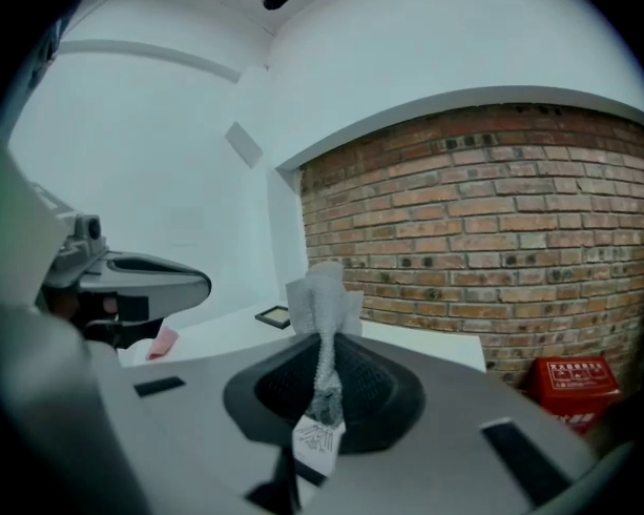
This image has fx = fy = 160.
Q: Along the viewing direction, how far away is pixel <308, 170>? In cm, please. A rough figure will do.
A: 79 centimeters.
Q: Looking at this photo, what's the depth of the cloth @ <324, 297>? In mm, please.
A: 112 millimeters.
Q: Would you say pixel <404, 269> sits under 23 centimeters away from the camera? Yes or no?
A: No.
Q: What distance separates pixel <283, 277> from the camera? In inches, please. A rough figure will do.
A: 30 inches.
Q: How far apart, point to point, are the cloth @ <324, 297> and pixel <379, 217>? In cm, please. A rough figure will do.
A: 56 centimeters.
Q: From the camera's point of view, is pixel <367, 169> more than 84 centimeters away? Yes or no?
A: No.
